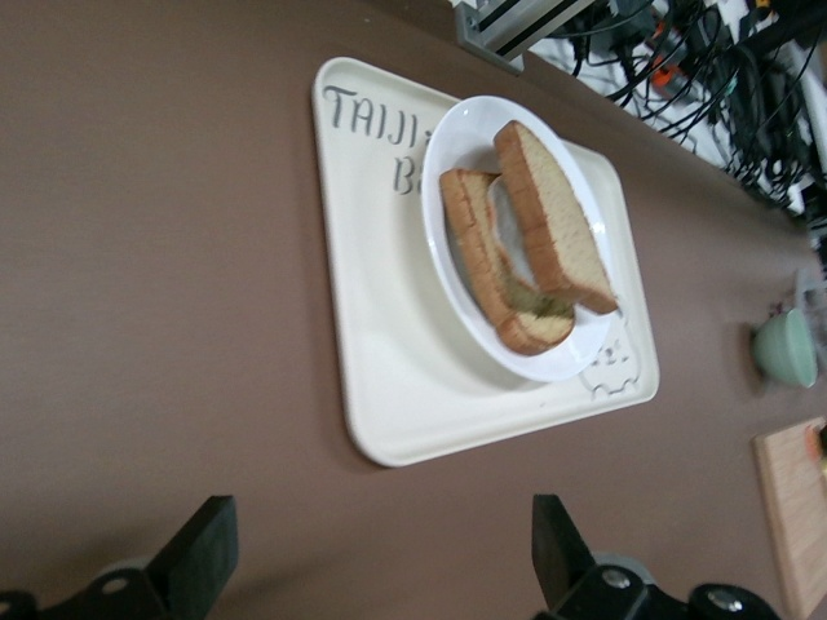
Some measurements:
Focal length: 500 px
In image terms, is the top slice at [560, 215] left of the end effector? No
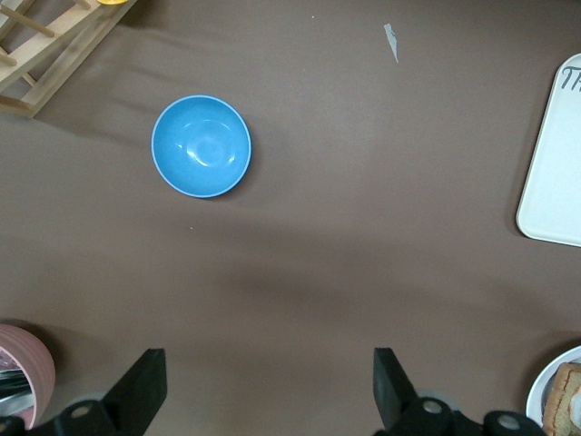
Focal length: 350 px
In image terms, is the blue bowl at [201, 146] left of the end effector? Yes
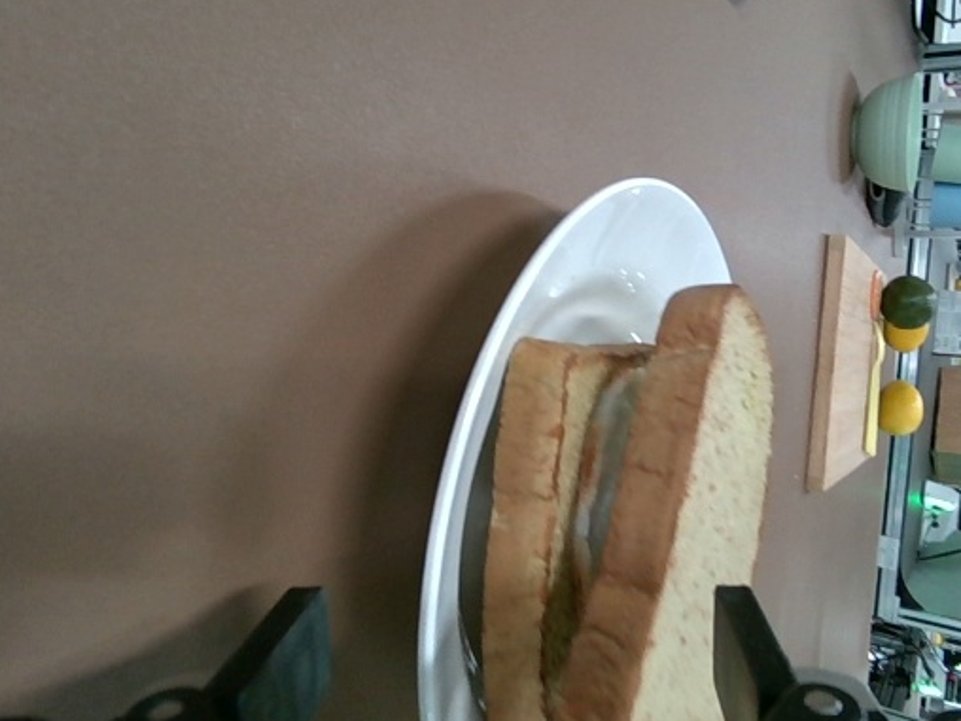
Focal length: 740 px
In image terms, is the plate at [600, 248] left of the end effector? No
